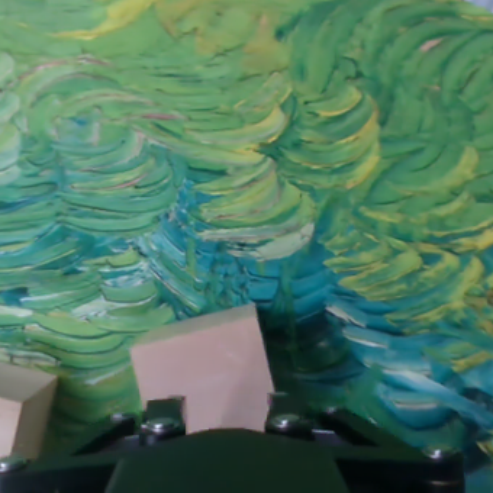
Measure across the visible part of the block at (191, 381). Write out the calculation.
Actual span ≈ 5.7 cm
Opposite edges: (141, 393), (266, 364)
Apparent span = √((266 - 141)² + (393 - 364)²) = 128 px
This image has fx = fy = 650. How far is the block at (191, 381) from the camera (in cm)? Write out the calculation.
Distance from the camera = focal length × actual span / apparent span = 650 × 5.7 / 128 = 28.9 cm
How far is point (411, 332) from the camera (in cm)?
34.5
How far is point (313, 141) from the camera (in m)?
0.348
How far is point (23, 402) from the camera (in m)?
0.294
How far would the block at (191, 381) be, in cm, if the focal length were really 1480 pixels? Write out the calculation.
Distance from the camera = focal length × actual span / apparent span = 1480 × 5.7 / 128 = 65.9 cm
